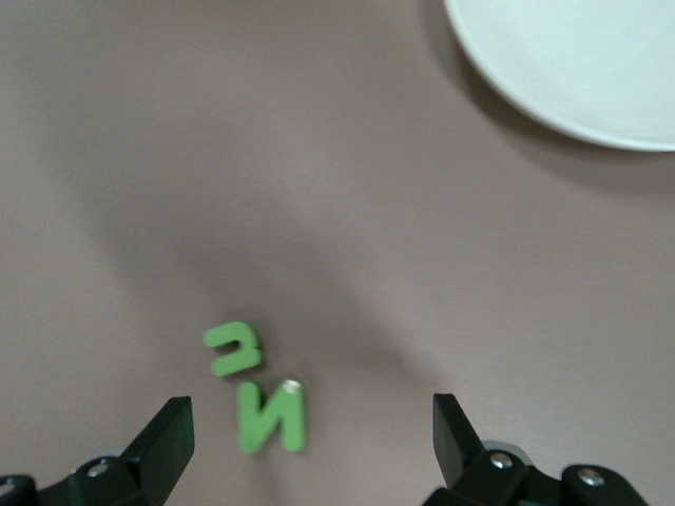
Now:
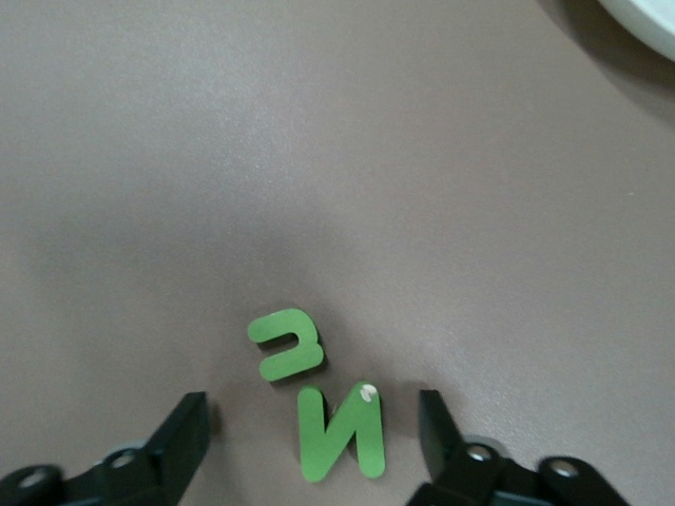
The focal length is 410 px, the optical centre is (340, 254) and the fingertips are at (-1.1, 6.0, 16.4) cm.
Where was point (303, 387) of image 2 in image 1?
[244, 381]
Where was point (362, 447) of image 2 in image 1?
[287, 428]
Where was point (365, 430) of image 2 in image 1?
[289, 415]
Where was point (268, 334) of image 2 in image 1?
[218, 341]
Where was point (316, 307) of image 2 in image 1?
[258, 319]
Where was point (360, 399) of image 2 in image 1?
[285, 391]
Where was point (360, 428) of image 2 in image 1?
[286, 414]
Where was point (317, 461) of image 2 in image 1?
[253, 438]
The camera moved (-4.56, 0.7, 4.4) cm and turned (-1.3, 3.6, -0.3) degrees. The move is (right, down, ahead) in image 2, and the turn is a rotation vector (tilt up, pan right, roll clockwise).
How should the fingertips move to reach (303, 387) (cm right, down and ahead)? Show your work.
In image 1: (244, 381)
Lens distortion: small
With the camera's turn undone = (244, 381) rotated by (1.3, -3.6, 0.3) degrees = (216, 372)
Disparity in x = 216 - 303 = -87 px
Pixels from centre = 216 - 340 = -124 px
Depth = (focal length · move right - pixels from centre · move ahead) / disparity = (410 · (-4.56) - (-124) · 4.4) / (-87) = (-1869.6 - (-545.6)) / (-87) = -1324 / (-87) = 15.2 cm
Right of the camera = (x - centre x) · depth / focal length = (303 - 340) · 15.2 / 410 = -1.4 cm
Down from the camera = (y - centre y) · depth / focal length = (387 - 254) · 15.2 / 410 = 4.9 cm
From the fingertips = (right, down, depth) - fingertips = (-1.4, 4.9, 15.2) - (-1.1, 6.0, 16.4) = (-0.3, -1.1, -1.2) cm
Would closing now pinch that exact spot? maybe
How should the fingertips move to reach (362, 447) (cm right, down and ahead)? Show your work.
In image 1: (287, 428)
Lens distortion: small
With the camera's turn undone = (287, 428) rotated by (1.3, -3.6, 0.3) degrees = (260, 418)
Disparity in x = 260 - 362 = -102 px
Pixels from centre = 260 - 340 = -80 px
Depth = (focal length · move right - pixels from centre · move ahead) / disparity = (410 · (-4.56) - (-80) · 4.4) / (-102) = (-1869.6 - (-352)) / (-102) = -1517.6 / (-102) = 14.9 cm
Right of the camera = (x - centre x) · depth / focal length = (362 - 340) · 14.9 / 410 = 0.8 cm
Down from the camera = (y - centre y) · depth / focal length = (447 - 254) · 14.9 / 410 = 7.0 cm
From the fingertips = (right, down, depth) - fingertips = (0.8, 7.0, 14.9) - (-1.1, 6.0, 16.4) = (1.9, 1.0, -1.5) cm
Would closing now pinch that exact spot? yes
